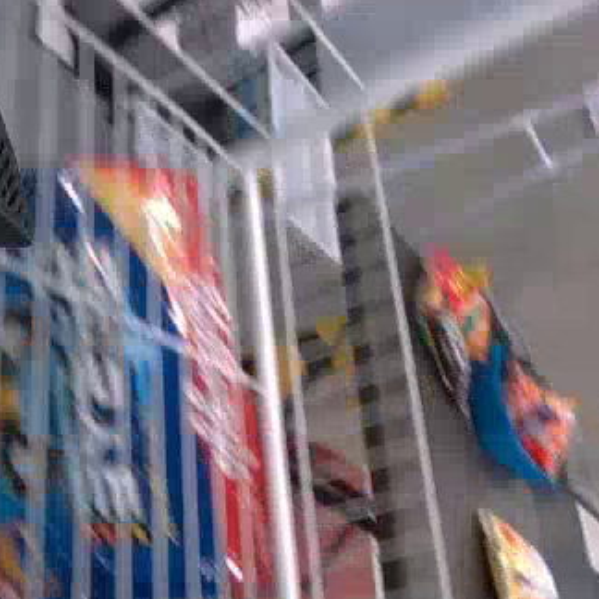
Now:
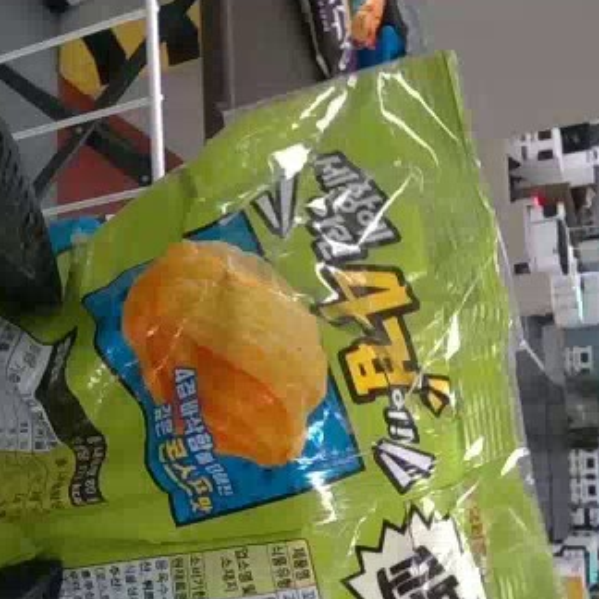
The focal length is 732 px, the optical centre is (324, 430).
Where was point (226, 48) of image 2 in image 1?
[378, 395]
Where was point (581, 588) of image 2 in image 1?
out of view
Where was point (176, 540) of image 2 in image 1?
out of view
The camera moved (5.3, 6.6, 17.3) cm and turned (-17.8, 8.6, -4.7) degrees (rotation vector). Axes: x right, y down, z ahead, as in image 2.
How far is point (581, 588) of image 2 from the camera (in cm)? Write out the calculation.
Same point in image 1: out of view, so can't triangulate
Estimated depth ≈ 735.2 cm
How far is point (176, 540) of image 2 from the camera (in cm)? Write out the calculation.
Same point in image 1: out of view, so can't triangulate
Estimated depth ≈ 15.9 cm
